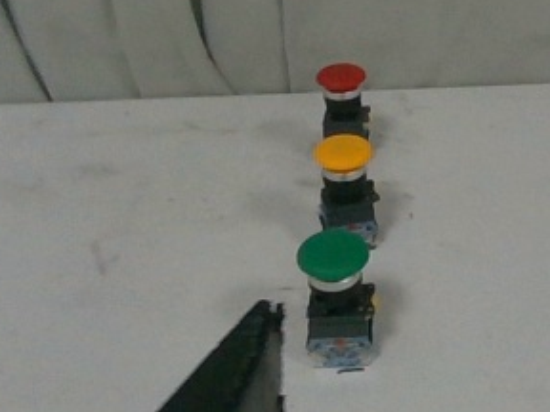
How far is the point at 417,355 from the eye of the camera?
1.440 feet

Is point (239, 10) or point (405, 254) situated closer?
point (405, 254)

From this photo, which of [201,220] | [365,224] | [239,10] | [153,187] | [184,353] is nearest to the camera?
[184,353]

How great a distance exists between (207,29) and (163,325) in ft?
0.959

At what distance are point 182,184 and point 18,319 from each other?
0.524ft

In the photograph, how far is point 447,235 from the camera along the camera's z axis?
1.716ft

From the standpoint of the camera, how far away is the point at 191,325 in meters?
0.487

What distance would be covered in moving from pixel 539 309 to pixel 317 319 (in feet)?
0.467

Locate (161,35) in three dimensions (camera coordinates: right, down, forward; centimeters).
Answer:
(-9.8, -15.1, 68.1)

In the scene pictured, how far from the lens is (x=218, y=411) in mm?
79

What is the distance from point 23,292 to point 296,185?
201 mm

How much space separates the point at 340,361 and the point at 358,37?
0.330 metres

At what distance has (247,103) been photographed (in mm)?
711

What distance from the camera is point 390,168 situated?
59.7cm

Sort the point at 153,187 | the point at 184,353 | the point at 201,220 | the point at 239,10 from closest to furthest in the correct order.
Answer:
the point at 184,353, the point at 201,220, the point at 153,187, the point at 239,10

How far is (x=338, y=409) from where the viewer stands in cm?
41.8

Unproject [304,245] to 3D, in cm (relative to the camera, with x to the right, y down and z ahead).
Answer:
(1.6, 2.0, 40.9)

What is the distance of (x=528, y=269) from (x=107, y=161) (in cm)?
35.4

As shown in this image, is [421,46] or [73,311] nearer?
[73,311]

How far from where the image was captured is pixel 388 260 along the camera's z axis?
0.511 metres

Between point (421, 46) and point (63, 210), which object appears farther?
point (421, 46)

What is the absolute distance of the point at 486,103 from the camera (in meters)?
0.660

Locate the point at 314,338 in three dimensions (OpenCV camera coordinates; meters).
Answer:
(0.022, 0.071, 0.418)
